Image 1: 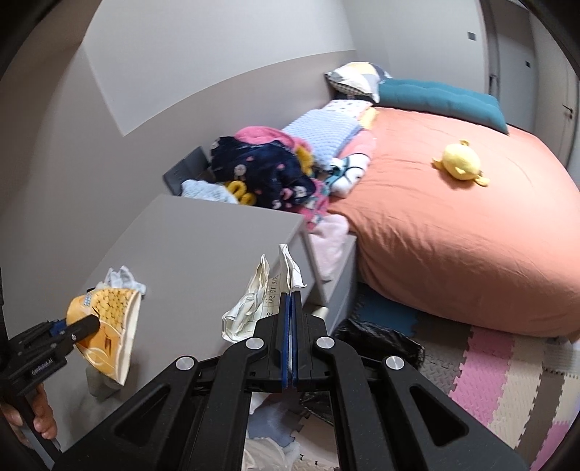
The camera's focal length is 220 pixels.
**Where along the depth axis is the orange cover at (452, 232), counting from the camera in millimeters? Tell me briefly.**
About 575 millimetres.

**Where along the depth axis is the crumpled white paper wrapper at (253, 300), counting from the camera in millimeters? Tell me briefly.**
143 millimetres or so.

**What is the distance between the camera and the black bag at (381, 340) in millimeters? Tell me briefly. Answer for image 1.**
The camera is 662 millimetres from the black bag at (381, 340).

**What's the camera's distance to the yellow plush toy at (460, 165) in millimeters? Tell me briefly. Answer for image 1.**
About 643 millimetres.

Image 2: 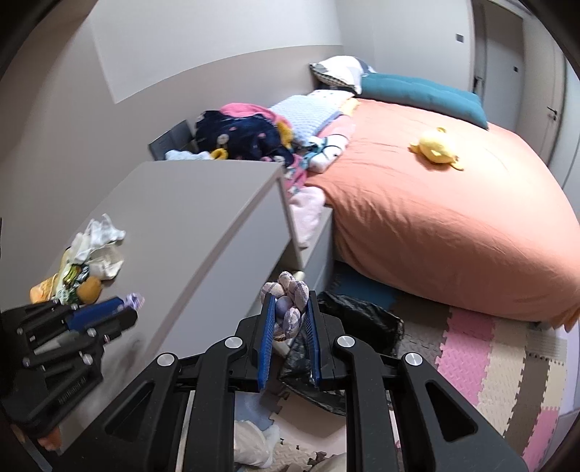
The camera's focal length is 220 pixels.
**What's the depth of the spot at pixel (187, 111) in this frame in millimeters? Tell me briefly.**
The spot at pixel (187, 111) sits about 630 millimetres away.

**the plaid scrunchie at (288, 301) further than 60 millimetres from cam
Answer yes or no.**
Yes.

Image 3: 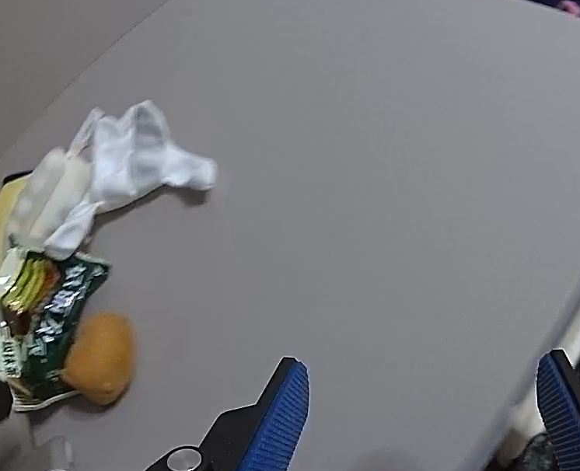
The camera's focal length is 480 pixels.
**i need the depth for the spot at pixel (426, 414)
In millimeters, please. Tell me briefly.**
Roughly 169 millimetres.

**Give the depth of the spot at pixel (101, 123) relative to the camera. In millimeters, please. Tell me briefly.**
Roughly 293 millimetres from the viewpoint.

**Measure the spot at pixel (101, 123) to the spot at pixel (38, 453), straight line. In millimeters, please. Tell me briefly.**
I get 199 millimetres.

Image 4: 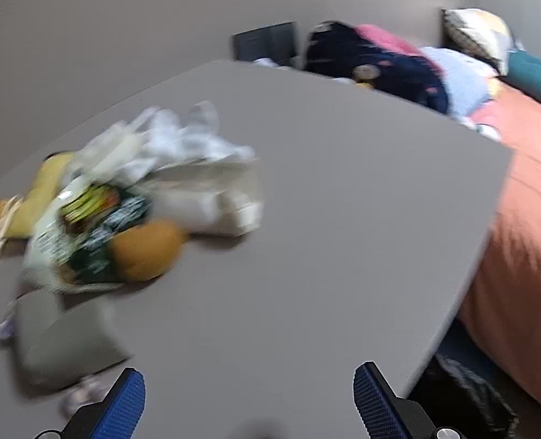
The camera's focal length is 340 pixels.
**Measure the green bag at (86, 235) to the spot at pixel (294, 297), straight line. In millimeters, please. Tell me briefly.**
Close to 138 millimetres.

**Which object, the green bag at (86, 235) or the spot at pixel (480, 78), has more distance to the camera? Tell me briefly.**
The spot at pixel (480, 78), it's more distant.

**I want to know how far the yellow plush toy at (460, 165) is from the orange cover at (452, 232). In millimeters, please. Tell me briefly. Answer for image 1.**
Just about 315 millimetres.

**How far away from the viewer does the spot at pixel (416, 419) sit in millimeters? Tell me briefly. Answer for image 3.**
Roughly 169 millimetres.

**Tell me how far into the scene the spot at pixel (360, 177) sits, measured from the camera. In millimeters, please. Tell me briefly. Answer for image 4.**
I'd estimate 263 millimetres.

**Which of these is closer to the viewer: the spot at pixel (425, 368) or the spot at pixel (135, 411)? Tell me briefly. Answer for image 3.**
It's the spot at pixel (425, 368).

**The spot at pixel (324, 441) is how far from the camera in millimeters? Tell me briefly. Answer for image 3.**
Looks like 178 millimetres.

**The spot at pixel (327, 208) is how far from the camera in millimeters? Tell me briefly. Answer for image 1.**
Depth: 747 millimetres.

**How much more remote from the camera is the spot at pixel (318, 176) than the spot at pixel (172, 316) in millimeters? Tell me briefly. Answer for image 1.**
496 millimetres, approximately.

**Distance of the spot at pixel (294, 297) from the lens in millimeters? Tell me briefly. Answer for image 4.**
Around 184 millimetres.

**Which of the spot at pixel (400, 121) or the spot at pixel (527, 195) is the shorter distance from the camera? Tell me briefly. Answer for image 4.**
The spot at pixel (400, 121) is in front.

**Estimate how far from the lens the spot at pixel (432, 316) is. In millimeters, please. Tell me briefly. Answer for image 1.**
About 821 millimetres from the camera.

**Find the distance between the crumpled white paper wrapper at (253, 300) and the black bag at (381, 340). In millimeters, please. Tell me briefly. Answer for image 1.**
Just about 681 millimetres.

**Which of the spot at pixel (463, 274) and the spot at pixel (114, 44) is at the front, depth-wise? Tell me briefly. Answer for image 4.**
That would be the spot at pixel (463, 274).

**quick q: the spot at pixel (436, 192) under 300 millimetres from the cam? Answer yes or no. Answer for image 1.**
No.

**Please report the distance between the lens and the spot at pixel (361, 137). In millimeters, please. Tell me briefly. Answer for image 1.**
888 millimetres, roughly.

